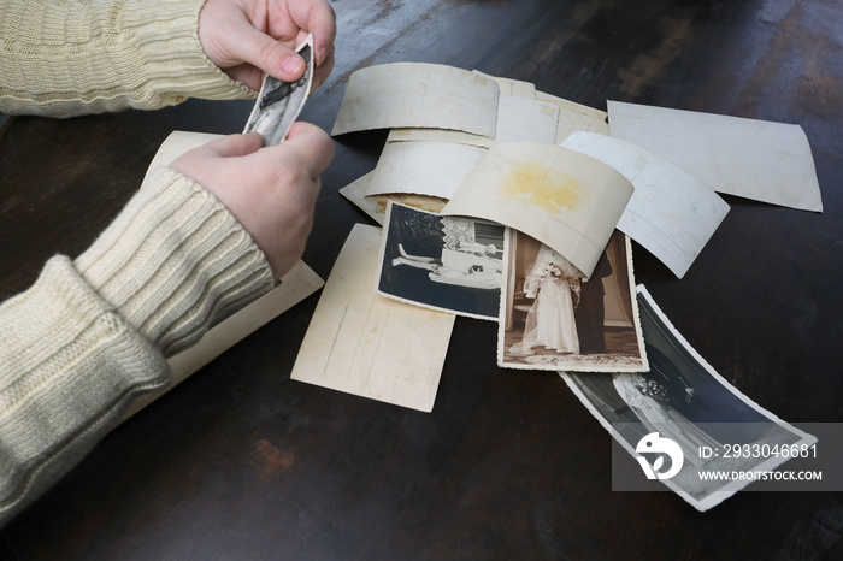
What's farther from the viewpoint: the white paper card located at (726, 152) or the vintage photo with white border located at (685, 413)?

the white paper card

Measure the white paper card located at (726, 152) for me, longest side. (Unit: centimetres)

14.9 cm

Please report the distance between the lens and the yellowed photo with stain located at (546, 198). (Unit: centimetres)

39.2 cm

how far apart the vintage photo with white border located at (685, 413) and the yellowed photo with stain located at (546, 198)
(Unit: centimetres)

14.0 cm

